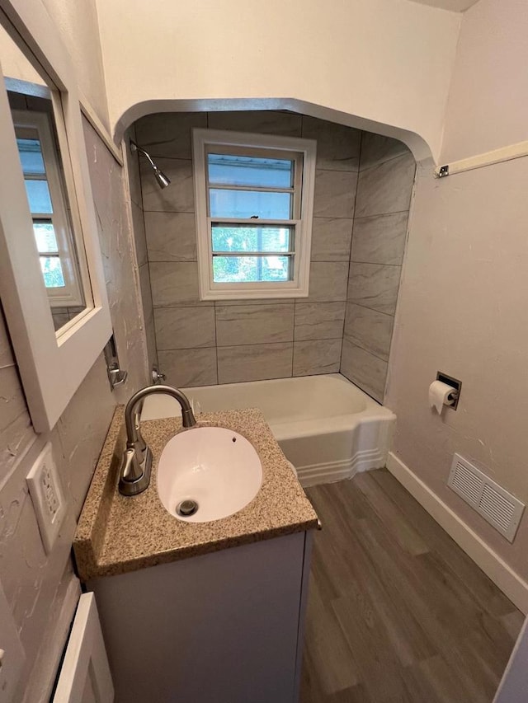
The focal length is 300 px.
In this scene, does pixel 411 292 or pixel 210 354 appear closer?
pixel 411 292

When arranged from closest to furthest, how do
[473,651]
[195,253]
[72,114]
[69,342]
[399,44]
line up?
[69,342]
[72,114]
[473,651]
[399,44]
[195,253]

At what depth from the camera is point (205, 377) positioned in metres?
2.50

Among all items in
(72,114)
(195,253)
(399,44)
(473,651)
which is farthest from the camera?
(195,253)

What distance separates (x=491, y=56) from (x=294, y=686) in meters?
2.45

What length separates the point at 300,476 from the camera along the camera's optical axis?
6.36ft

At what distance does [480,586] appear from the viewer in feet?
4.51

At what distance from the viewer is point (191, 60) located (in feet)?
3.97

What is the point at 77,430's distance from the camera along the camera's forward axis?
26.6 inches

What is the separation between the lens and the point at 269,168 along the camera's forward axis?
2.24 meters

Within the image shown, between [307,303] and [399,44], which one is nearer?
[399,44]

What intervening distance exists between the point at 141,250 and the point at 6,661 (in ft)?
6.09

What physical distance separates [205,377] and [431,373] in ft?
5.37

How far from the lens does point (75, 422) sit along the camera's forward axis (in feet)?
2.19

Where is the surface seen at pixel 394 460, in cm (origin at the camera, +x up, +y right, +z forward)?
(-73, 88, 203)

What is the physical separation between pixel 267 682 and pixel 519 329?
1.52 m

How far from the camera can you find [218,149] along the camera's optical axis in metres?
2.09

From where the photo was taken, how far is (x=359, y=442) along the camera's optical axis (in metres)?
2.02

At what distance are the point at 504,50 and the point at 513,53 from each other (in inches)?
2.2

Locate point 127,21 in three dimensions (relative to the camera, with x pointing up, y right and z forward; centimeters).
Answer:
(123, -51, 112)

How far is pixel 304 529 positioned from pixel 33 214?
2.76 feet

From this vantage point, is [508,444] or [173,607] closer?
[173,607]

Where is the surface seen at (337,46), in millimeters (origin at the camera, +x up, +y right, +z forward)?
(1307, 313, 1297)
